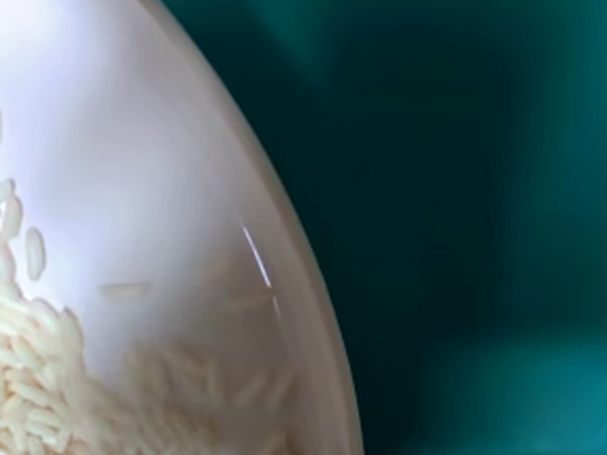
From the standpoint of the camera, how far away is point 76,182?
0.321ft

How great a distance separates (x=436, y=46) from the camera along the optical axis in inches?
3.26

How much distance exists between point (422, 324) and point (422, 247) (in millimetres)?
11

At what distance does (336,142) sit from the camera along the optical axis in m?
0.09

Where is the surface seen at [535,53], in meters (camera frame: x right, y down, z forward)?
(0.028, -0.021, 0.080)

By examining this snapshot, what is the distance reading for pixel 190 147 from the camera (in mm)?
94

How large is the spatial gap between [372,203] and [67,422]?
0.190ft

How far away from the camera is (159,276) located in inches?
3.88

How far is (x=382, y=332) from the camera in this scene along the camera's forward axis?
9.5 cm

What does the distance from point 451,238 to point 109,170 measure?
48mm

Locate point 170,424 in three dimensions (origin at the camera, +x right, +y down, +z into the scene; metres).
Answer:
(-0.020, 0.030, 0.102)

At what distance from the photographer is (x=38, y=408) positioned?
10.5 cm

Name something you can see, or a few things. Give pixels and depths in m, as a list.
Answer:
- plate [155, 199]: 0.096 m

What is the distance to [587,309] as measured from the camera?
0.287ft
